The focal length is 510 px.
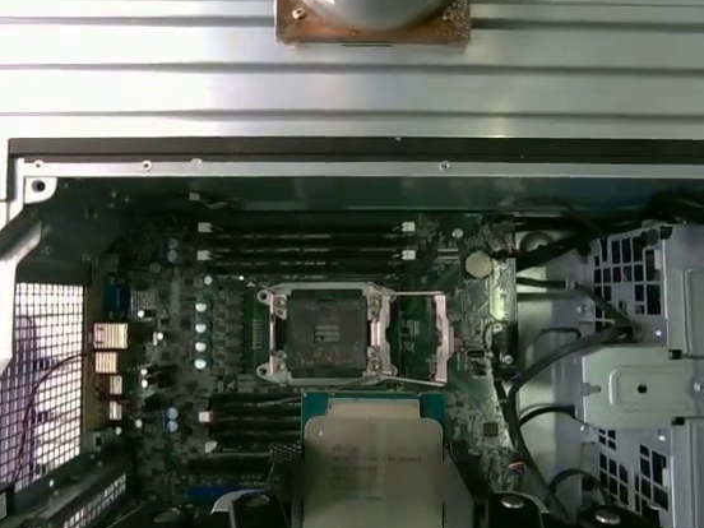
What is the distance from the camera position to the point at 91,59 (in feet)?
1.335

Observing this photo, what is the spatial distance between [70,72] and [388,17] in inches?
10.24

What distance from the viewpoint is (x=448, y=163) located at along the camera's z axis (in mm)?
235

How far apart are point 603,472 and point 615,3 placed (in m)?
0.380

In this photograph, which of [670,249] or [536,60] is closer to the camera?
[670,249]

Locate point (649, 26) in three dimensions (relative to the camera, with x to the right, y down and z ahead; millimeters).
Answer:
(250, -200, 425)

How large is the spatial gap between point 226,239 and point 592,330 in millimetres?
289

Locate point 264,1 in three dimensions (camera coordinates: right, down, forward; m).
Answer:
(-0.072, -0.217, 0.416)

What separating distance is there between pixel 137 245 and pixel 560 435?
1.165 ft

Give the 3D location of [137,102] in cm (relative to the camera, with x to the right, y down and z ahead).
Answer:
(-17.4, -13.1, 40.5)

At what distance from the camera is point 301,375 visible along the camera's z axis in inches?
14.67

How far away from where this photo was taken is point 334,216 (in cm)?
38.2

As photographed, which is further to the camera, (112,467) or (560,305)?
(560,305)

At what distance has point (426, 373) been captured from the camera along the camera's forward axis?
1.239 ft

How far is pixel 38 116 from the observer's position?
0.402m

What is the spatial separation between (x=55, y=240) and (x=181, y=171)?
0.303 ft

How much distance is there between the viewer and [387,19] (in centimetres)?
39.1

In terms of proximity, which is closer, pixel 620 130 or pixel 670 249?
pixel 670 249

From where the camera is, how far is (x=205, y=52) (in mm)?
411

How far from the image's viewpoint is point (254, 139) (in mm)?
232

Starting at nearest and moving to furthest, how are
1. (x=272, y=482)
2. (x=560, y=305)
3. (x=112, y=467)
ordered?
(x=272, y=482) → (x=112, y=467) → (x=560, y=305)

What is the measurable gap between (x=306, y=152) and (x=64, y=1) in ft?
1.069

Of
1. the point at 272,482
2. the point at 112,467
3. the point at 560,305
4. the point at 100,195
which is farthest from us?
the point at 560,305
